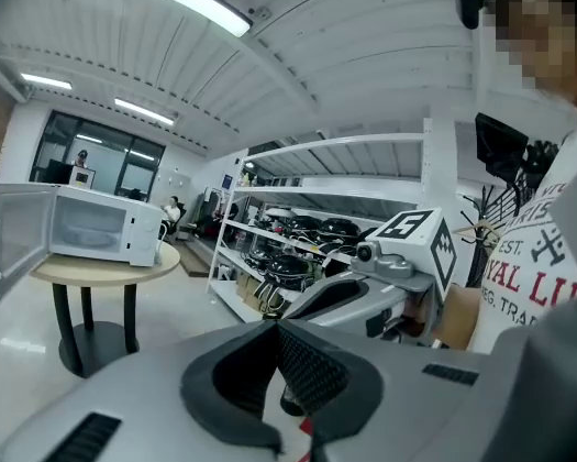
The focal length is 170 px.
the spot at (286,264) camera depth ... 1.4 meters.
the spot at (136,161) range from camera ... 3.5 meters.
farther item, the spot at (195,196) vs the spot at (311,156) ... The spot at (195,196).
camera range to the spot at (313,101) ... 2.1 meters.
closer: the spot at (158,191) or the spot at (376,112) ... The spot at (376,112).
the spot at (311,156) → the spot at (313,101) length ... 1.1 meters.
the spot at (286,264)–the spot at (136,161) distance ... 5.3 meters.
